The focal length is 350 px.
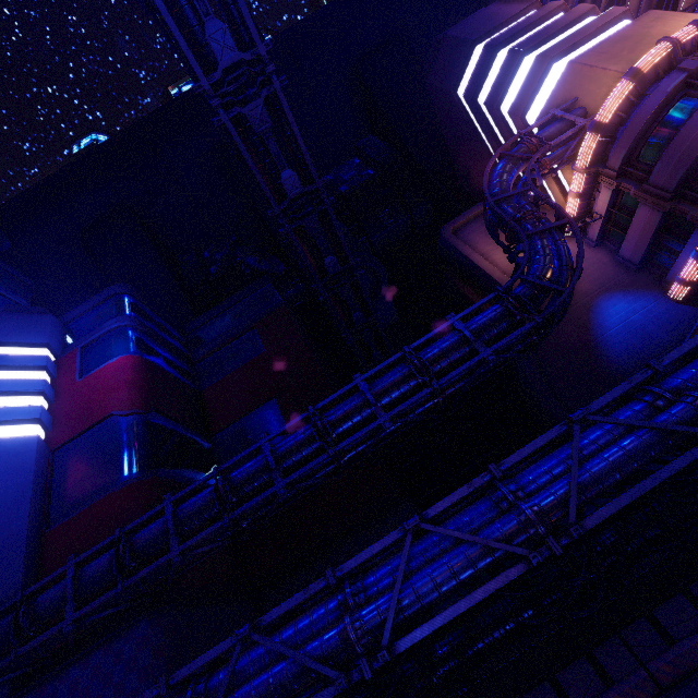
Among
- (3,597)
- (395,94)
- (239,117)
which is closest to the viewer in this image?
(239,117)

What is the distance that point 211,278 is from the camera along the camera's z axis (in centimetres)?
5644

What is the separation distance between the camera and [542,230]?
16.7 metres

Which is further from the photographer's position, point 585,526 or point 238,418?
point 238,418

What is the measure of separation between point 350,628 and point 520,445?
2407cm

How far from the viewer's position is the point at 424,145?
54188mm

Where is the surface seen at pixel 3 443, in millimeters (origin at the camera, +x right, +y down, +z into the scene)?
(-21126, 5774, 21359)

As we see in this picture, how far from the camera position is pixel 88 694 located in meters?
13.7

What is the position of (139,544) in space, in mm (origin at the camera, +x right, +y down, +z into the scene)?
(-9052, 8440, 15047)

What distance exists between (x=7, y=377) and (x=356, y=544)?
27.0m

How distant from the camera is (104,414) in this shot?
74.5 feet

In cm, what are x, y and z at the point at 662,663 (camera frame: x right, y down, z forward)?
(659, 662, 734)

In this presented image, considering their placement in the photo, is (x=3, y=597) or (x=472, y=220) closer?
(x=3, y=597)

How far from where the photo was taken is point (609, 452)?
849 cm

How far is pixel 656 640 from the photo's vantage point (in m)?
7.58

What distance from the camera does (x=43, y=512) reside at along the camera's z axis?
790 inches

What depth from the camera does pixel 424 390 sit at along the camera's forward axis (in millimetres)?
14281

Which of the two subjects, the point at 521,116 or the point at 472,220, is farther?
the point at 472,220

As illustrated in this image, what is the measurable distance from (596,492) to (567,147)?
20758 mm

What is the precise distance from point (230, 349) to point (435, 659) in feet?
96.0

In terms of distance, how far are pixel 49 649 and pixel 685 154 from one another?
118ft

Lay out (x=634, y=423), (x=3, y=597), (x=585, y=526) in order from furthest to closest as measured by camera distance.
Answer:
(x=3, y=597) → (x=634, y=423) → (x=585, y=526)

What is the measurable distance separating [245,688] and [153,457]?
16.3 metres
